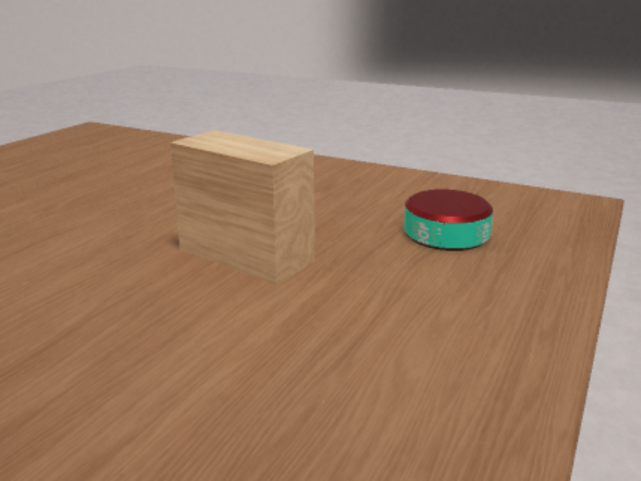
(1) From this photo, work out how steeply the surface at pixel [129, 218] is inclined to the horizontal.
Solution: 0°
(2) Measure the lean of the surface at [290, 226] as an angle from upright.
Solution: 0°
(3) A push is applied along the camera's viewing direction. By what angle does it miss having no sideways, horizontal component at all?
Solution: 65°
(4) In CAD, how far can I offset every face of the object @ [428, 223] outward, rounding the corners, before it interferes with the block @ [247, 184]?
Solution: 10.3 cm
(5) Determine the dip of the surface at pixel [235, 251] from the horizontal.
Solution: 90°
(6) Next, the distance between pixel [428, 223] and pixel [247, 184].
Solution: 18.1 cm
